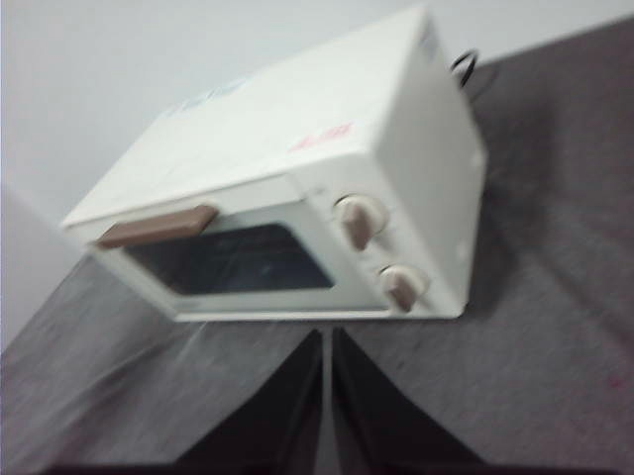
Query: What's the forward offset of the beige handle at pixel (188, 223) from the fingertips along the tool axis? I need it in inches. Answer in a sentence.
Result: For the fingertips to be even with the beige handle at pixel (188, 223), the arm must advance 8.4 inches.
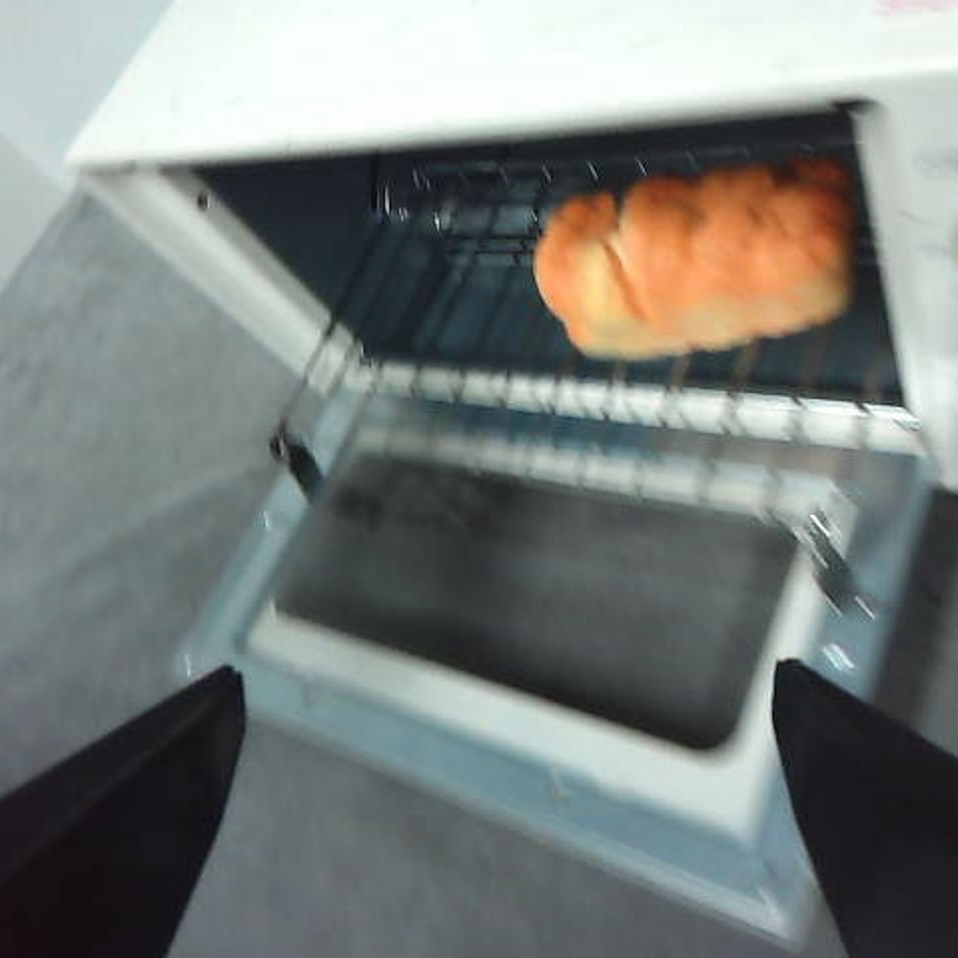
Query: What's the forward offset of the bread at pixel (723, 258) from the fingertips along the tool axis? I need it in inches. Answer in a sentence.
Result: For the fingertips to be even with the bread at pixel (723, 258), the arm must advance 7.2 inches.
